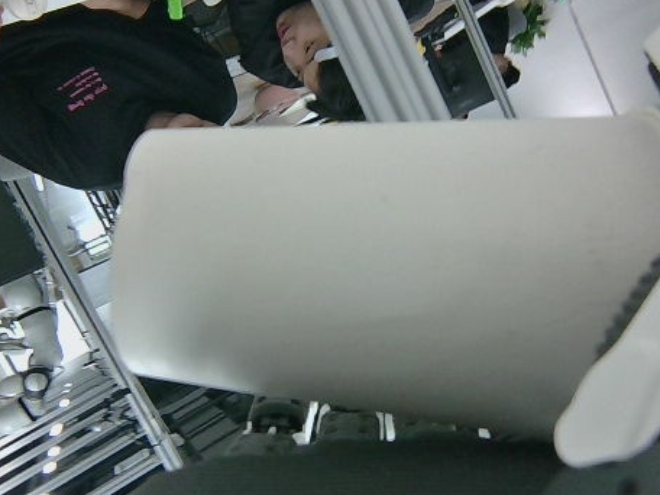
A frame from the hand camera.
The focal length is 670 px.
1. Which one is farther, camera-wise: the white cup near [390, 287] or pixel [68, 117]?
Looking at the white cup near [390, 287] and pixel [68, 117], the one further back is pixel [68, 117].
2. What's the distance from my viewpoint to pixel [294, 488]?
Pixel [294, 488] appears at a camera distance of 95 mm.
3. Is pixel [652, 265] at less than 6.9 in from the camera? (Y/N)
Y
